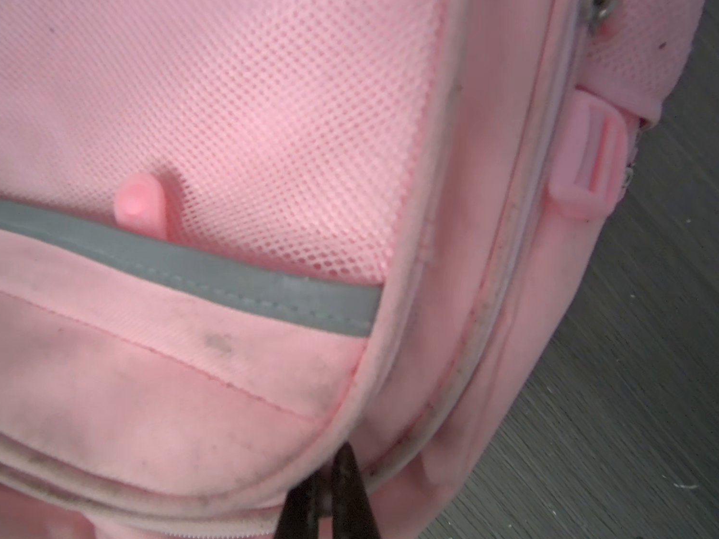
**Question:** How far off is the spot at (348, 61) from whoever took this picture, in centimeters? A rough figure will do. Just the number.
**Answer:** 6

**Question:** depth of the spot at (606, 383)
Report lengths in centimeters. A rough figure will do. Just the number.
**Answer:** 18

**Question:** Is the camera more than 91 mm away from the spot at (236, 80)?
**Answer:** no

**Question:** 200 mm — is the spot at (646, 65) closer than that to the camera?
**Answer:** yes

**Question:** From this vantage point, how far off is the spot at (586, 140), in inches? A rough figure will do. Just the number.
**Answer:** 4

